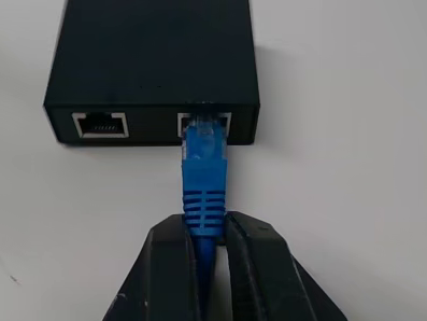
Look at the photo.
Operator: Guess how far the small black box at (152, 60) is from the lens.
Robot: The camera sees the small black box at (152, 60) at a depth of 11.6cm.
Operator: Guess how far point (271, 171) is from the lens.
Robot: The camera sees point (271, 171) at a depth of 12.4cm.
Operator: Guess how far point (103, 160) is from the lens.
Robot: The camera sees point (103, 160) at a depth of 12.0cm.
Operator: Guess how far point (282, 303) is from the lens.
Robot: The camera sees point (282, 303) at a depth of 6.5cm.
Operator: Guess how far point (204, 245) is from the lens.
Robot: The camera sees point (204, 245) at a depth of 9.3cm.
